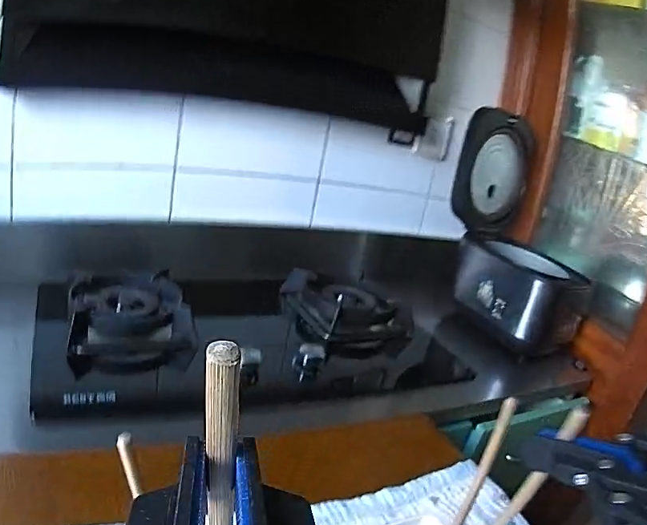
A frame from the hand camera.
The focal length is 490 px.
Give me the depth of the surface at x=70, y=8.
0.682m

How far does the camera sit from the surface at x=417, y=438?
0.654m

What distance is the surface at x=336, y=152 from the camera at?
1.126m

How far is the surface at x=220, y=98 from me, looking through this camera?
0.961m

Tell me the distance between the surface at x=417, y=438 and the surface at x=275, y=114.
0.708m

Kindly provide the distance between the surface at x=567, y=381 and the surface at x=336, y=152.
0.727m

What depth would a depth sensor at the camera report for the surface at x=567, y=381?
0.978m

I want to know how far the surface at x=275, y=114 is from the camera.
1.026m

